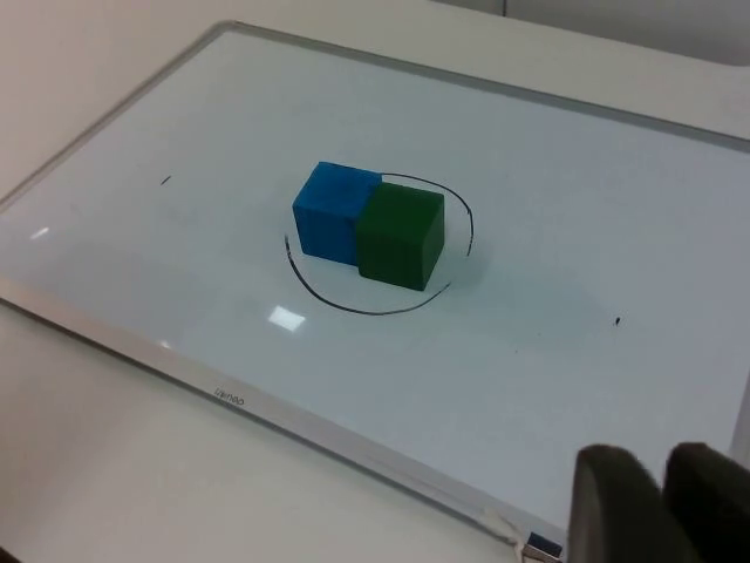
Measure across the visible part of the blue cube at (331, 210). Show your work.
Real span: about 6.7 cm
Opposite edges: (317, 256), (345, 166)
Apparent span = sqrt((345 - 317)^2 + (256 - 166)^2) = 94 px
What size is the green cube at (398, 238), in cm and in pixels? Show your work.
Real span: about 6.7 cm
Opposite edges: (389, 283), (410, 188)
Apparent span = sqrt((410 - 389)^2 + (283 - 188)^2) = 97 px
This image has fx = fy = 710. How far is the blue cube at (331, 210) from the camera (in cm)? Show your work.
Depth = focal length * real span / apparent span = 710 * 6.7 / 94 = 50.6 cm
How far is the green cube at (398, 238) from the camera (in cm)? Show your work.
Depth = focal length * real span / apparent span = 710 * 6.7 / 97 = 49.0 cm
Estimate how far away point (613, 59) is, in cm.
67.5
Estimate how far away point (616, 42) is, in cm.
69.2
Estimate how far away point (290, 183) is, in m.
0.582
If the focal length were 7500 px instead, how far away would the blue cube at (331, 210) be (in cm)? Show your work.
Depth = focal length * real span / apparent span = 7500 * 6.7 / 94 = 534.6 cm
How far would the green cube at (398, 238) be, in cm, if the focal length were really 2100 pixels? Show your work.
Depth = focal length * real span / apparent span = 2100 * 6.7 / 97 = 145.1 cm
